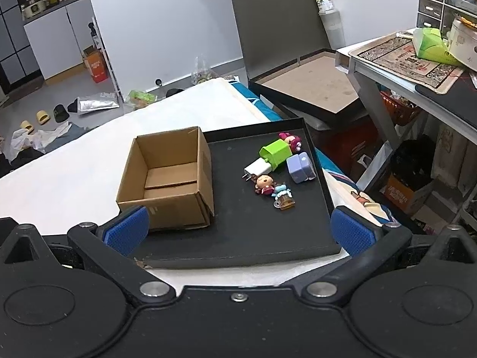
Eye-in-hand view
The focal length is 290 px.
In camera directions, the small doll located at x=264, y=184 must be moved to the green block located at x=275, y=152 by 1.0 inches to the right, 2.3 inches up and 1.2 inches forward.
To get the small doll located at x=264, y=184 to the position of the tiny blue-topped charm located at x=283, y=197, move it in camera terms 1.3 inches to the right, 0.9 inches down and 0.9 inches back.
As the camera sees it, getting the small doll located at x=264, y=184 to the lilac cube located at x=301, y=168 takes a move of 2.8 inches to the right, 1.2 inches up and 0.2 inches back.
